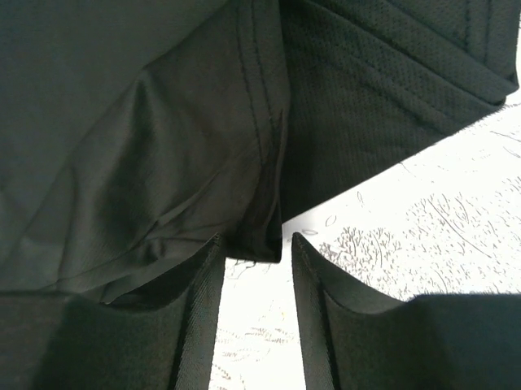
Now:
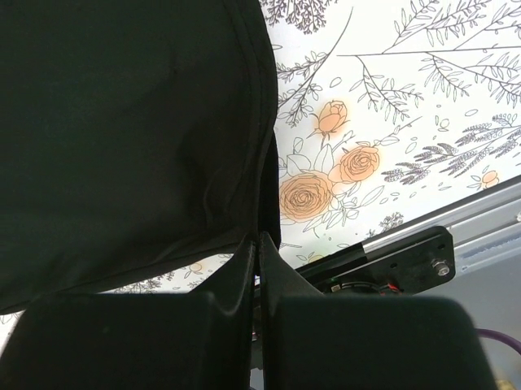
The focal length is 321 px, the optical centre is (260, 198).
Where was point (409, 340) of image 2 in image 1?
on the gripper
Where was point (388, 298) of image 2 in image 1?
on the gripper
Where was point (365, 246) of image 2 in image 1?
out of view
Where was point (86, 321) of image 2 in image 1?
on the gripper
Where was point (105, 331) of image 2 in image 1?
on the gripper
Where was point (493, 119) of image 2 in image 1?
out of view
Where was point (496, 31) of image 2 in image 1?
out of view
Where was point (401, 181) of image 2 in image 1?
out of view
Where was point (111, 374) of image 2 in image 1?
on the gripper
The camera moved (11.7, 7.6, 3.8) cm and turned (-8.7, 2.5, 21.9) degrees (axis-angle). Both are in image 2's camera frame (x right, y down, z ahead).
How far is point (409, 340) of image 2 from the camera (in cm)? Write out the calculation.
Match in image 1: it moves with the camera, so can't triangulate
Depth ~ 3.1 cm
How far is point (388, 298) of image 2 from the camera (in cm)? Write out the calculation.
Match in image 1: it moves with the camera, so can't triangulate
Depth ~ 3.4 cm
